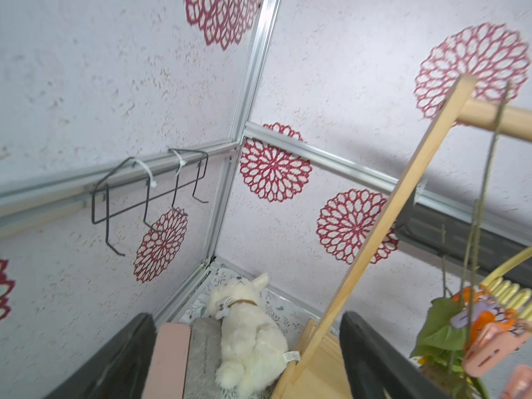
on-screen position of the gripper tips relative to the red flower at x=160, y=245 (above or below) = below
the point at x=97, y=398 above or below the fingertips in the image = below
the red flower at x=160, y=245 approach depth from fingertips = 33 centimetres
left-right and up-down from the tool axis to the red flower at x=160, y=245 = left 20 centimetres; down 22 centimetres
